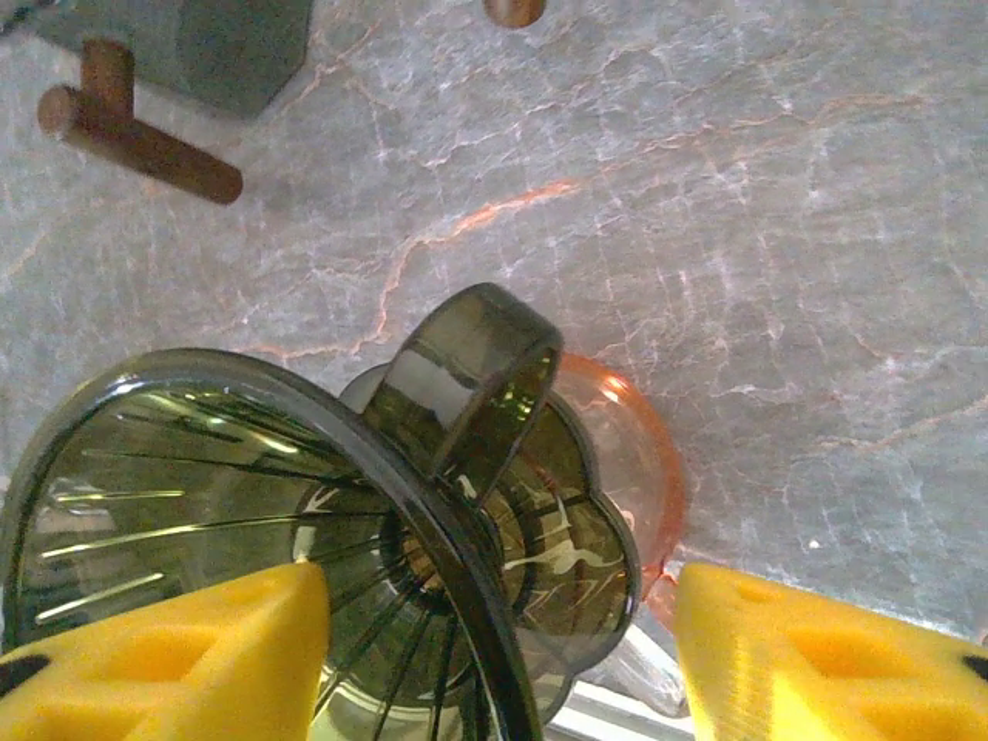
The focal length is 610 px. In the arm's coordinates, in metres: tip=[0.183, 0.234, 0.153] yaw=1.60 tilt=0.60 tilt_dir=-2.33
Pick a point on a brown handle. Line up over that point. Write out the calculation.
Brown handle: pixel (94, 119)
Spot straight below the gripper: (666, 447)
Error right in the image ≈ -0.180 m
Error up in the image ≈ 0.117 m
Image right, in the arm's axes = (cos(yaw), sin(yaw)) = (cos(1.60), sin(1.60)) = (-0.029, 1.000)
Image up, in the arm's axes = (-sin(yaw), cos(yaw)) = (-1.000, -0.029)
Move = error right * image right + error up * image up = -0.180 * (-0.029, 1.000) + 0.117 * (-1.000, -0.029) = (-0.112, -0.183) m
New position = tip + move = (0.183, 0.234) + (-0.112, -0.183) = (0.071, 0.051) m
Length of the move = sqrt((-0.112)^2 + (-0.183)^2) = 0.215 m
Already lined up (within 0.02 m)? 0.215 >= 0.02, so no
